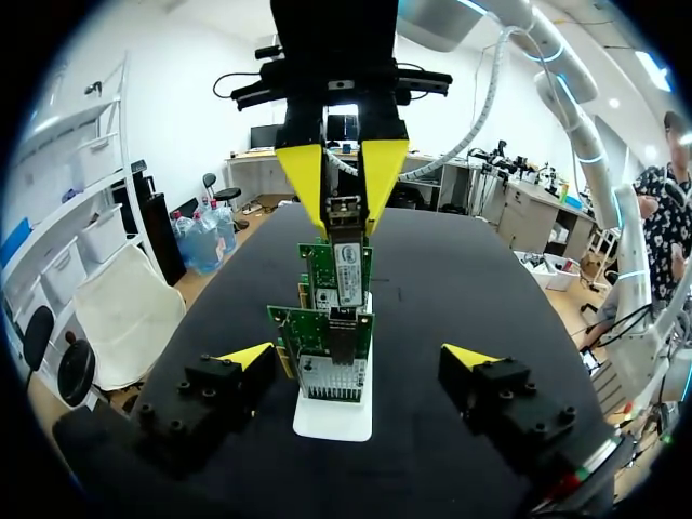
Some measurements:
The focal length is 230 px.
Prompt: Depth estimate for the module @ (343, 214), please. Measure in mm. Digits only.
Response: 96

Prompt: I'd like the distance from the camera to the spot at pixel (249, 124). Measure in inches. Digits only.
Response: 98.1

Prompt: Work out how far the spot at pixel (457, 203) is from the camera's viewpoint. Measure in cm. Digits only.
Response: 265.6

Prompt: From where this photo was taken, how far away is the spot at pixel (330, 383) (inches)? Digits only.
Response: 6.6

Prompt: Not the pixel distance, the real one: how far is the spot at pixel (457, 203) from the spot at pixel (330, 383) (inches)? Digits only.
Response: 116.3

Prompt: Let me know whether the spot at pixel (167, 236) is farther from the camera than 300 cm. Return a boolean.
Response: False

